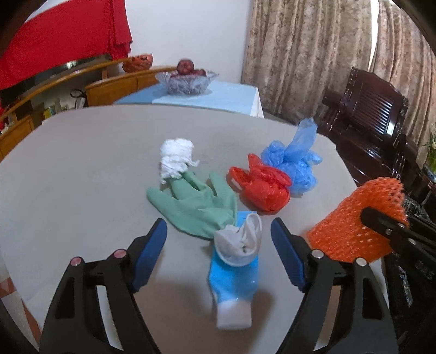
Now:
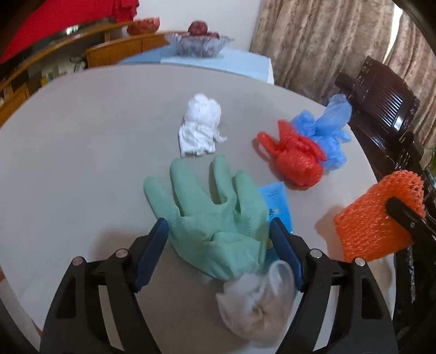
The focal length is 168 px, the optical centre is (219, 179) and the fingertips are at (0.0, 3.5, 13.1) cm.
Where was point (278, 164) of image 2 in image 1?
[246, 194]
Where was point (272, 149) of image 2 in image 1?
[242, 181]
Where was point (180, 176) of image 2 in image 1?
[163, 202]
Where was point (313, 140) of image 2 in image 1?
[278, 168]
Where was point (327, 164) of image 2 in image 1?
[295, 188]
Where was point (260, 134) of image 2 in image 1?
[231, 169]
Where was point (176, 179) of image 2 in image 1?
[160, 204]
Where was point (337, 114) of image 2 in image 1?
[303, 139]
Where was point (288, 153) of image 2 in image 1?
[253, 184]
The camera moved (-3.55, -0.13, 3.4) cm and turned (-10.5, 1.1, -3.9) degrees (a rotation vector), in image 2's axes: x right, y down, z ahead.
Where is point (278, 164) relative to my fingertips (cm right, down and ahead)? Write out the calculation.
In image 1: (246, 194)
Lens distortion: too large to triangulate
Depth by eye ≈ 17.2 cm
Right of the camera ≈ 6.3 cm
Down from the camera ≈ -1.6 cm
Offset = (right, down, depth) - fingertips = (6.3, -1.6, 17.2) - (0.0, 3.5, 13.1) = (6.3, -5.1, 4.1) cm
Would the fingertips close on that exact spot? no
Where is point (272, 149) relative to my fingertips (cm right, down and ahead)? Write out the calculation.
In image 1: (242, 181)
Lens distortion: too large to triangulate
Depth by eye ≈ 18.4 cm
Right of the camera ≈ 6.1 cm
Down from the camera ≈ -3.4 cm
Offset = (right, down, depth) - fingertips = (6.1, -3.4, 18.4) - (0.0, 3.5, 13.1) = (6.1, -6.9, 5.3) cm
Would the fingertips close on that exact spot? no
